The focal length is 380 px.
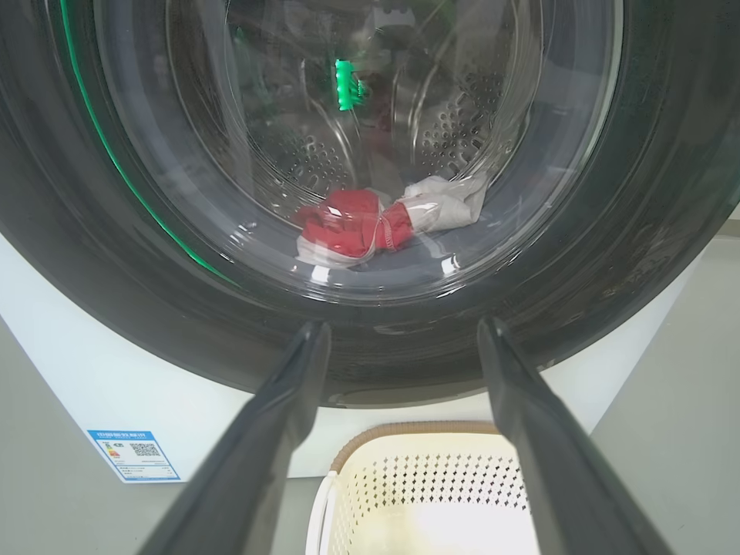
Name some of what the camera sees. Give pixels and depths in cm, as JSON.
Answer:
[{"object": "clothes", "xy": [357, 227], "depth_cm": 35.0}]

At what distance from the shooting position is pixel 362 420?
407 mm

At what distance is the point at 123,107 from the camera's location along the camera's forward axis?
0.783 feet

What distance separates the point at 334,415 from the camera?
0.402 metres

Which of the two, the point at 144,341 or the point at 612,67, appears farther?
the point at 144,341

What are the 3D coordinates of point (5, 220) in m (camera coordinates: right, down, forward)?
(-0.211, -0.033, 0.223)

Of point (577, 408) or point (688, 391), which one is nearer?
point (577, 408)

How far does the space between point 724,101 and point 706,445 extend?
23.00 inches

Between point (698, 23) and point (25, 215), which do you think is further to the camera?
point (25, 215)

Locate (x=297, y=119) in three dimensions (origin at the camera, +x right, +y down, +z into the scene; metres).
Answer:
(-0.061, -0.136, 0.323)

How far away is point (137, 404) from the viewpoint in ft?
1.260

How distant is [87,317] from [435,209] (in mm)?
310

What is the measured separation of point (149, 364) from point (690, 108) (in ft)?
1.486

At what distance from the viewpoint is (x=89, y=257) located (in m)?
0.250

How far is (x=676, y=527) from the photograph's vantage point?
0.431 m

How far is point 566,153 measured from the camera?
10.09 inches

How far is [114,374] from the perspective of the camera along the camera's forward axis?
0.358 meters

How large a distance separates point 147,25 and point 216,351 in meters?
0.223
